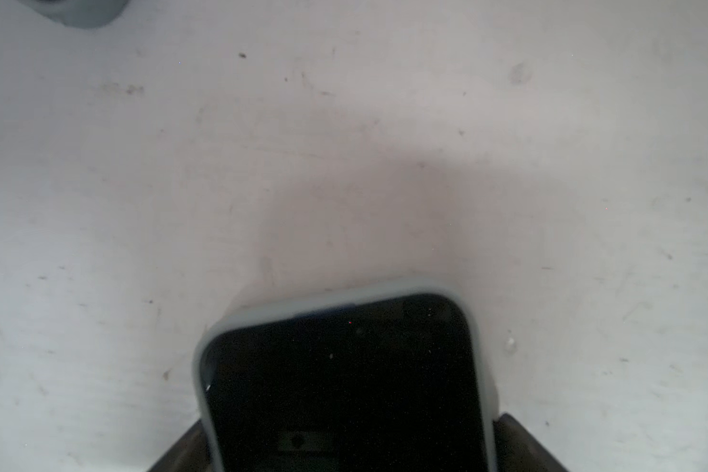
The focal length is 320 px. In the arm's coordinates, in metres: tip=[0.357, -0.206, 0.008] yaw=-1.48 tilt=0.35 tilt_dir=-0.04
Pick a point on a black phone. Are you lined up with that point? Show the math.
Black phone: pixel (348, 403)
Where the gripper would land: (353, 429)
Error right in the picture ≈ -0.002 m
Error up in the picture ≈ 0.015 m
Picture right, in the arm's axes = (cos(yaw), sin(yaw)) = (cos(-1.48), sin(-1.48)) = (0.091, -0.996)
Picture up, in the arm's axes = (-sin(yaw), cos(yaw)) = (0.996, 0.091)
Move = error right × picture right + error up × picture up = -0.002 × (0.091, -0.996) + 0.015 × (0.996, 0.091) = (0.015, 0.003) m
Target = tip + move = (0.357, -0.206) + (0.015, 0.003) = (0.372, -0.203) m
Distance to move = √(0.015² + 0.003²) = 0.015 m
Lined up (within 0.02 m)? 0.015 < 0.02, so yes
